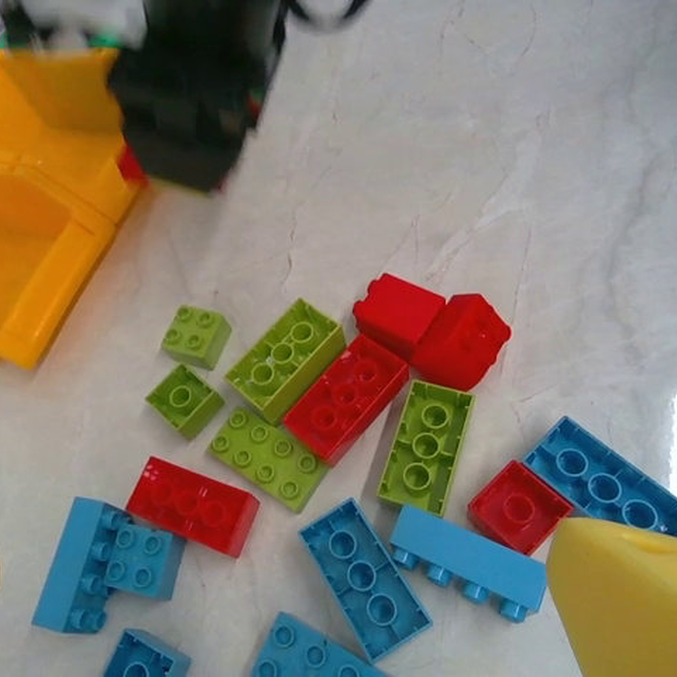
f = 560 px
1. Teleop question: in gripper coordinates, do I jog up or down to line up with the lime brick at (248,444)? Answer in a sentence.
You'd move down.
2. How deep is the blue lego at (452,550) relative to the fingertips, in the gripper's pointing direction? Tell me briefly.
10.4cm along the approach axis.
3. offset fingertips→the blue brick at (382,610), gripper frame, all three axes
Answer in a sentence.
It needs 5.2cm right, 14.6cm down and 10.2cm forward.
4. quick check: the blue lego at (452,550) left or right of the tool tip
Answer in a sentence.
Pretty sure it's right.
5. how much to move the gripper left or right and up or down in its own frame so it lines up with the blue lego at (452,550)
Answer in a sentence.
Move 7.9cm right and 11.2cm down.
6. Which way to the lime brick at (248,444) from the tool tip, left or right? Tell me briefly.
left
